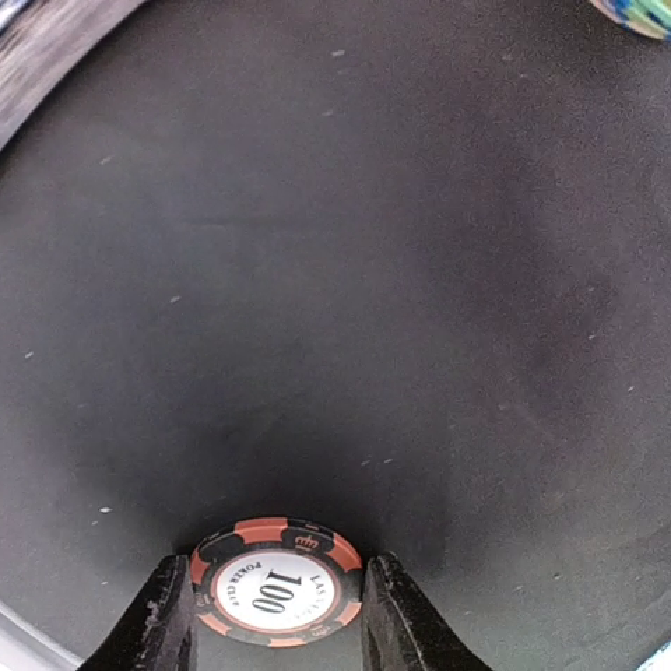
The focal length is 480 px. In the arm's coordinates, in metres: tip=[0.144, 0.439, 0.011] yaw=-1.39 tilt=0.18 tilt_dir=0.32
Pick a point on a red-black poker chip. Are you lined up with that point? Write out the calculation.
Red-black poker chip: at (276, 579)
Spot straight below the gripper: (280, 576)
Gap right in the picture ≈ 0.000 m
Gap up in the picture ≈ 0.004 m
Picture right, in the arm's axes = (cos(yaw), sin(yaw)) = (cos(-1.39), sin(-1.39)) = (0.180, -0.984)
Picture up, in the arm's axes = (-sin(yaw), cos(yaw)) = (0.984, 0.180)
Move = gap right · picture right + gap up · picture up = 0.000 · (0.180, -0.984) + 0.004 · (0.984, 0.180) = (0.004, 0.001) m
Goal = tip + move = (0.144, 0.439) + (0.004, 0.001) = (0.148, 0.440) m
Length of the move = √(0.004² + 0.001²) = 0.004 m
Lined up (within 0.02 m)? 0.004 < 0.02, so yes
